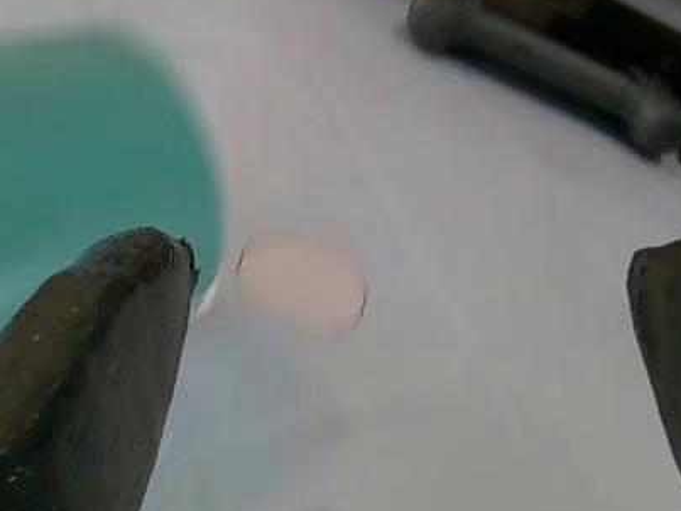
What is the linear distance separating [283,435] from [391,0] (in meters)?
0.401

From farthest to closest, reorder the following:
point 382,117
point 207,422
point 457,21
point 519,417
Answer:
1. point 457,21
2. point 382,117
3. point 519,417
4. point 207,422

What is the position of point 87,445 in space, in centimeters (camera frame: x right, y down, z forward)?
(-2.5, 1.8, 6.8)

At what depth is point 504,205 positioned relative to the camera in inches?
13.54

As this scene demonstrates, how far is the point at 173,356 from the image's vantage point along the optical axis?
0.094 m

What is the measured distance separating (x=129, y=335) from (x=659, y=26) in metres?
0.552

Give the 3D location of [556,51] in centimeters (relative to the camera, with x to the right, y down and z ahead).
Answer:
(14.4, -13.5, 44.2)

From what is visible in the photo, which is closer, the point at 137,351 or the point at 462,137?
the point at 137,351

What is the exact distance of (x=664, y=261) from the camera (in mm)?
91

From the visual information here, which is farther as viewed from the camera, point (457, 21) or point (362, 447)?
point (457, 21)

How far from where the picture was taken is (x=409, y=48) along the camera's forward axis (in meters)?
0.456

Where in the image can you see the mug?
(5,214)

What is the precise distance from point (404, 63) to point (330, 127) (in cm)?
11.8

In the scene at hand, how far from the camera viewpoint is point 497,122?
41.6 centimetres

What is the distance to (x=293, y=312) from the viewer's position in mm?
241

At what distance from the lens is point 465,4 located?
44.1cm

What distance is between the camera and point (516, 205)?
0.348m

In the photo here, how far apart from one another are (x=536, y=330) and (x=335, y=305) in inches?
3.48
